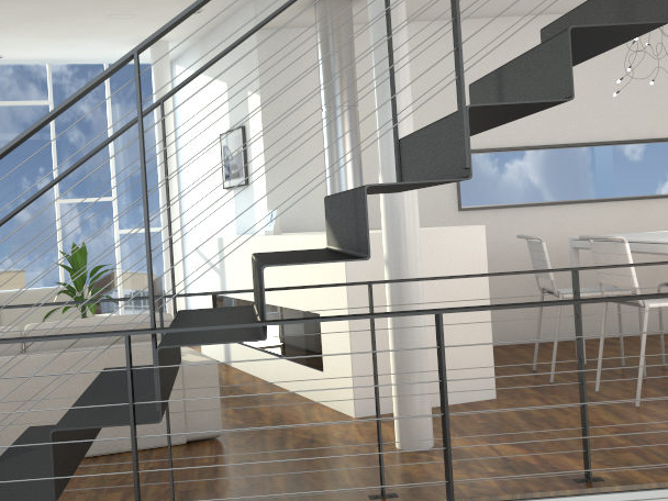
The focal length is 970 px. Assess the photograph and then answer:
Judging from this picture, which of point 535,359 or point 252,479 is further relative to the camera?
point 535,359

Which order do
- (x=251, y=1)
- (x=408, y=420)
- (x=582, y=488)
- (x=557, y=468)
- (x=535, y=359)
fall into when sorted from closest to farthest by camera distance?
(x=582, y=488)
(x=557, y=468)
(x=408, y=420)
(x=535, y=359)
(x=251, y=1)

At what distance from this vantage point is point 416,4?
19.6 feet

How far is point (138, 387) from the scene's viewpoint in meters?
2.65

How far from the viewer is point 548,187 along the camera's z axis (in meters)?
6.73

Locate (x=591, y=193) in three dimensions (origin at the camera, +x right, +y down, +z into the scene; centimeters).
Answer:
(176, -39, 676)

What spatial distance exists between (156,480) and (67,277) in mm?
5065

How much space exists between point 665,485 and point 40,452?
1.99 meters

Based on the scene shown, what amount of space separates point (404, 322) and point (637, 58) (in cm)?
371

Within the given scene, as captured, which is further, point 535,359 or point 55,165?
point 55,165

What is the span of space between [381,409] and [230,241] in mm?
2008

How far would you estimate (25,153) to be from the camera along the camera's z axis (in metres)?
8.19

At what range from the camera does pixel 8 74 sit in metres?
8.13

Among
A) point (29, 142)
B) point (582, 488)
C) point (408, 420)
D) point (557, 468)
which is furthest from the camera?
point (29, 142)

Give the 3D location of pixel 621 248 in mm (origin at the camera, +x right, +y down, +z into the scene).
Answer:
(1296, -10, 4489)

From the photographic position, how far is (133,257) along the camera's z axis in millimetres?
8559

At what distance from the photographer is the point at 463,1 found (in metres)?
5.99

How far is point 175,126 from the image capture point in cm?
863

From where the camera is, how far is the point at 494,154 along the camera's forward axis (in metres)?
6.68

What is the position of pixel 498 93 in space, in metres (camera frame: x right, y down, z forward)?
(0.47, -0.45, 2.83)

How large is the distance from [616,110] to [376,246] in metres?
2.88

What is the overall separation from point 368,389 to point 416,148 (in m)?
1.97

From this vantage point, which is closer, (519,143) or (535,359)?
(535,359)
